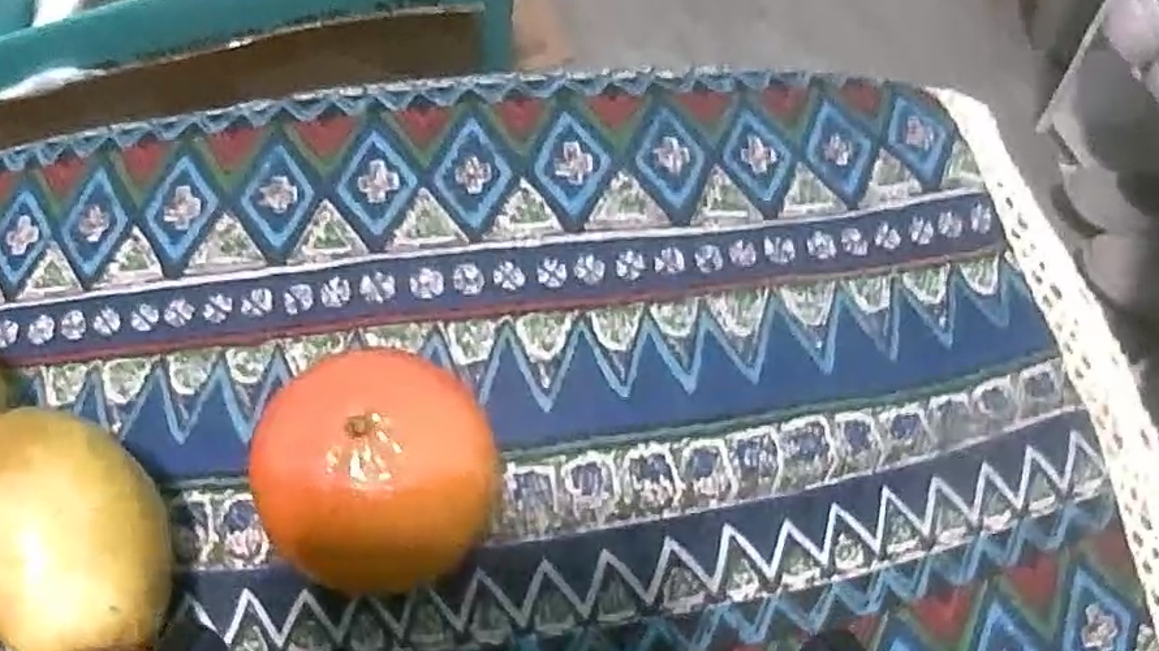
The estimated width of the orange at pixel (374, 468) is 6.4 cm.
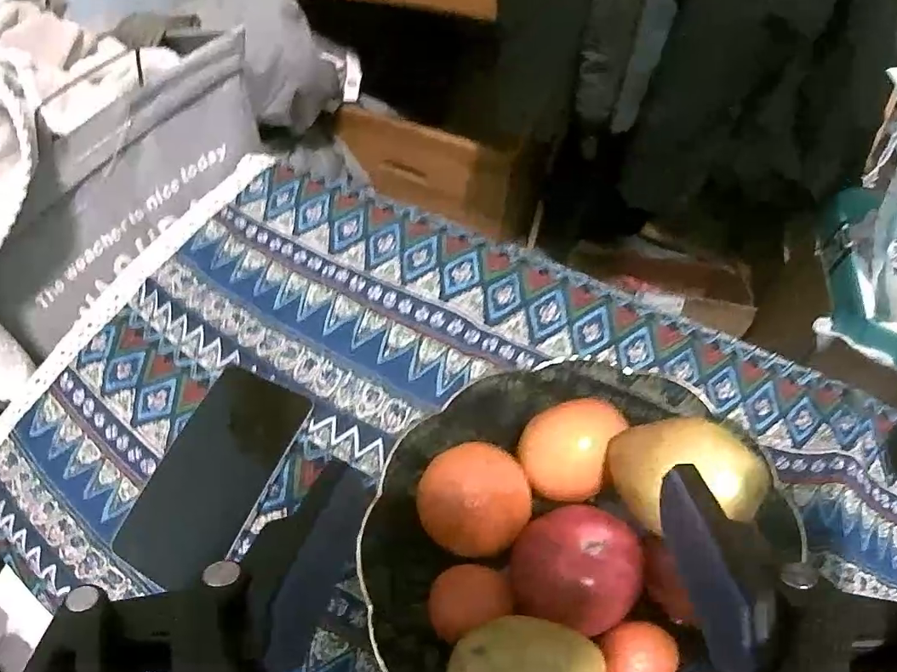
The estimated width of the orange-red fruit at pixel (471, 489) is 5.9 cm.
